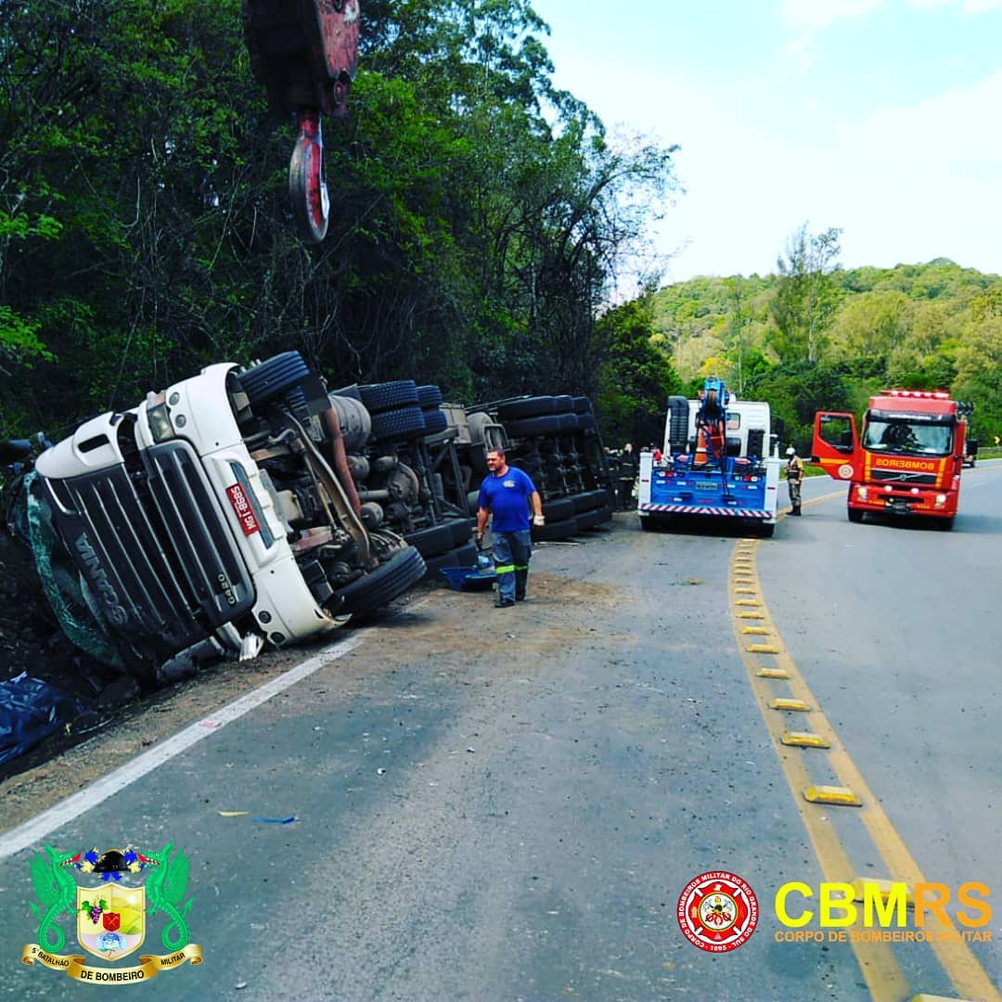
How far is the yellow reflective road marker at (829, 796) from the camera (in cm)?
502.3
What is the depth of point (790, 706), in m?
6.672
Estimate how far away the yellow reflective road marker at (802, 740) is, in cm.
591.8
